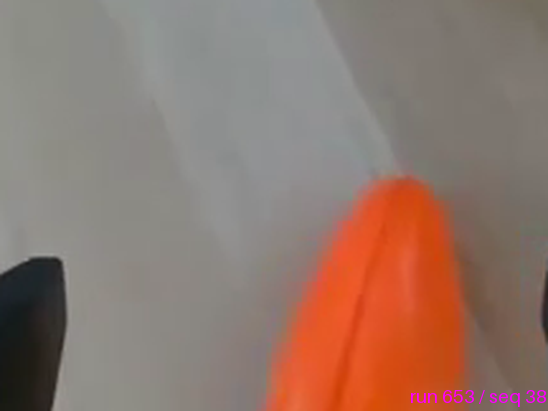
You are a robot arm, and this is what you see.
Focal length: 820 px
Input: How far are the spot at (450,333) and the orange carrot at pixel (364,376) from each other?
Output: 2.1 centimeters
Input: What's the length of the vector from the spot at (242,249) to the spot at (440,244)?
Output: 4.9 centimeters
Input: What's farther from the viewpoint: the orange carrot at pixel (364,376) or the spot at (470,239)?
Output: the spot at (470,239)
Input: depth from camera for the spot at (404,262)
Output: 16.1 centimeters
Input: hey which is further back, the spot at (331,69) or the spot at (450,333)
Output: the spot at (331,69)
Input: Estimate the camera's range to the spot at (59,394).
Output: 20.2 centimeters
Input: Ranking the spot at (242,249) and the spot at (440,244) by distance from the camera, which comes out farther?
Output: the spot at (242,249)
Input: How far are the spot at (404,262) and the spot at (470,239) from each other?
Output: 2.8 centimeters
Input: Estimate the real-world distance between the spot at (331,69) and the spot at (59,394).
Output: 10.3 centimeters
